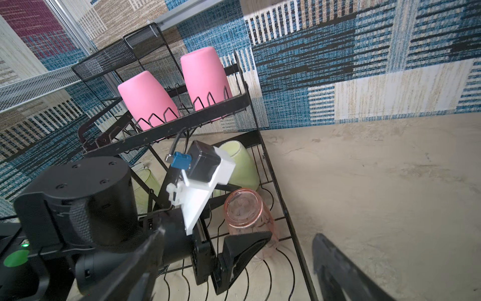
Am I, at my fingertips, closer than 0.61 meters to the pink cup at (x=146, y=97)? yes
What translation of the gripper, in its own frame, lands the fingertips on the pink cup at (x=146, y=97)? left by 0.159 meters, up by 0.032 meters, forward by 0.231 meters
